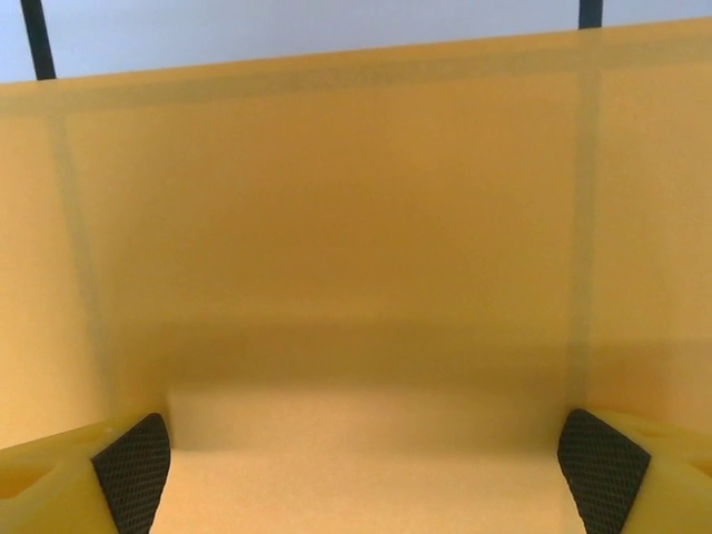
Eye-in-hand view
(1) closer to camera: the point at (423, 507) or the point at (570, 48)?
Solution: The point at (570, 48)
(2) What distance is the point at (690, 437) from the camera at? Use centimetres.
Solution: 7 cm
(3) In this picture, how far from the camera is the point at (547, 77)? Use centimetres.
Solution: 8 cm
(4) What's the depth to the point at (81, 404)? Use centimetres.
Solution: 10 cm
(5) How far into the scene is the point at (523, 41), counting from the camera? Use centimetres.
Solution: 8 cm
